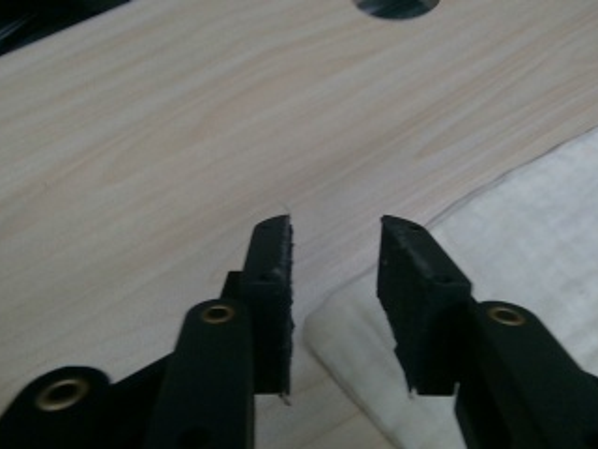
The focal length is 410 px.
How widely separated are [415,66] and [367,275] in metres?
0.110

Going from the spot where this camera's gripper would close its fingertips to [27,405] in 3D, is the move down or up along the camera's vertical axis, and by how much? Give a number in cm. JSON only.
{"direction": "down", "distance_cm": 1.6}

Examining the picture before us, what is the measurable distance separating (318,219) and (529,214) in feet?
0.268

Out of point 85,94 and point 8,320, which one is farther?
point 85,94

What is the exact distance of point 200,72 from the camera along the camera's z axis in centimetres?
20.3

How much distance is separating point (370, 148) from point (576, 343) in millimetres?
104

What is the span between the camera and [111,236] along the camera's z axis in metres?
0.165

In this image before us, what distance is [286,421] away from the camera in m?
0.130

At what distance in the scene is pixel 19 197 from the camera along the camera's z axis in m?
0.177

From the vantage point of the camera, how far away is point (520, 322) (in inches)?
2.65

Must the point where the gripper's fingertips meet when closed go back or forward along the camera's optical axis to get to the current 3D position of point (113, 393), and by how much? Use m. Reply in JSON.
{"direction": "back", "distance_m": 0.056}

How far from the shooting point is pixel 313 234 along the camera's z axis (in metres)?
0.159

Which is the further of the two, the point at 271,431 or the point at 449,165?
the point at 449,165

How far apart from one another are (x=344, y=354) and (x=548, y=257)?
83 mm

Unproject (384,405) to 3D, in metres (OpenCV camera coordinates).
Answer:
(0.027, 0.058, 0.130)

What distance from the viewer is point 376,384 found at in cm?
13.3

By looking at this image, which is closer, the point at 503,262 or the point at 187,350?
the point at 187,350

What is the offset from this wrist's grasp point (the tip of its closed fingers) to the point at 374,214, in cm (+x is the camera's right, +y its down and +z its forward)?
(2.0, -1.2, 4.7)

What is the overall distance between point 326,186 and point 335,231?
21mm

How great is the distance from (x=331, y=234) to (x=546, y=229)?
0.081 metres

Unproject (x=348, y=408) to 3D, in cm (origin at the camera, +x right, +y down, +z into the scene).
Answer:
(1.6, 5.9, 13.0)

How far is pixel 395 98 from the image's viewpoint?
18.7cm

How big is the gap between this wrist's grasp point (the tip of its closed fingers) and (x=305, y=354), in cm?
4.6

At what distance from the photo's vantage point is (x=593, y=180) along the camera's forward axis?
0.160 meters

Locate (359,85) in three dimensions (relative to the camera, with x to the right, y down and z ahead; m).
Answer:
(0.029, -0.066, 0.192)

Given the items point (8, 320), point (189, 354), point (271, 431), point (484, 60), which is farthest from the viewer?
point (484, 60)

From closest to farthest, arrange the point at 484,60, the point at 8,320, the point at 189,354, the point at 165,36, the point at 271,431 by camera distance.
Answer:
the point at 189,354 → the point at 271,431 → the point at 8,320 → the point at 484,60 → the point at 165,36
